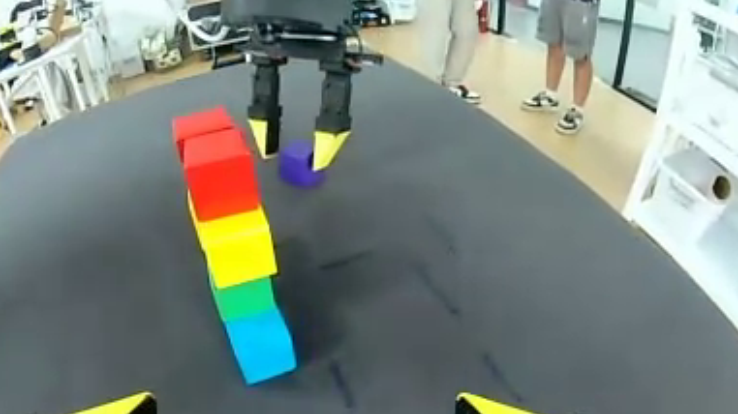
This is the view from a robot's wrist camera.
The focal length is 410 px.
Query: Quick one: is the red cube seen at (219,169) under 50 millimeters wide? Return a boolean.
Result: true
